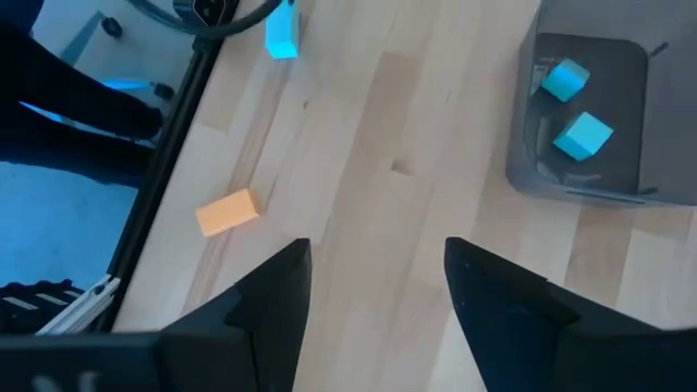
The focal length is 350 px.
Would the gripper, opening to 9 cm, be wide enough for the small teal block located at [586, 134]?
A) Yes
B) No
A
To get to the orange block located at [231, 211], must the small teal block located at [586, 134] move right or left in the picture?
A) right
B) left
B
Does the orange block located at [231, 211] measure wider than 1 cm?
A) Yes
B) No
A
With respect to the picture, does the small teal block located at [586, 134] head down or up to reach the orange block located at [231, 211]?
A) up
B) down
B
